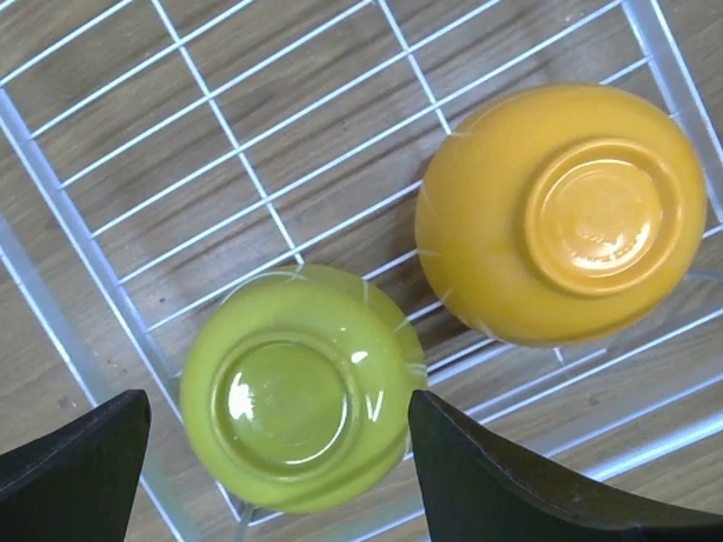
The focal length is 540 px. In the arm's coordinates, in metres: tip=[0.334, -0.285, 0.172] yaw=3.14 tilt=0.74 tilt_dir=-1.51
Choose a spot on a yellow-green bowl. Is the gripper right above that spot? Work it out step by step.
Yellow-green bowl: pixel (304, 370)
Spot straight below the gripper: (293, 364)
Offset right in the picture ≈ 0.004 m
Offset up in the picture ≈ -0.003 m
Picture right, in the arm's axes = (cos(yaw), sin(yaw)) = (cos(3.14), sin(3.14)) = (-1.000, 0.002)
Picture up, in the arm's axes = (-sin(yaw), cos(yaw)) = (-0.002, -1.000)
Move = offset right * picture right + offset up * picture up = 0.004 * (-1.000, 0.002) + (-0.003) * (-0.002, -1.000) = (-0.004, 0.003) m
New position = tip + move = (0.334, -0.285) + (-0.004, 0.003) = (0.330, -0.282) m
Length of the move = sqrt((-0.004)^2 + 0.003^2) = 0.005 m
Lined up (within 0.02 m)? 0.005 < 0.02, so yes
